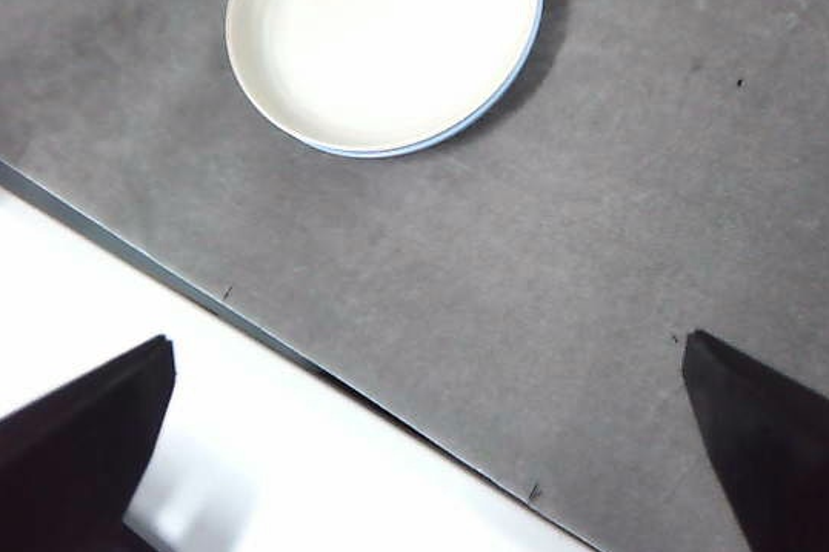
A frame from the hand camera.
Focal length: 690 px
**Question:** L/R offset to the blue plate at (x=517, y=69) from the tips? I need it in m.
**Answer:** right by 0.051

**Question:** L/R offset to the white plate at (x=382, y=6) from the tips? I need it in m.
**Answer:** left by 0.031

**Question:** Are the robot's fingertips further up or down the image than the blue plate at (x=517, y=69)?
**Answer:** Down.

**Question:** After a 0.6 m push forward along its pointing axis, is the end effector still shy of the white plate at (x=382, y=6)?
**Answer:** No.

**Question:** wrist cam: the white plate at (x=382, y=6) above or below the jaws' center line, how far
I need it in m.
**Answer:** up by 0.018

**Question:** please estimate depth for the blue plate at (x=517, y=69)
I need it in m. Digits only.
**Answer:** 0.401

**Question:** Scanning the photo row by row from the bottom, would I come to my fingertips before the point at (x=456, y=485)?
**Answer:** No.

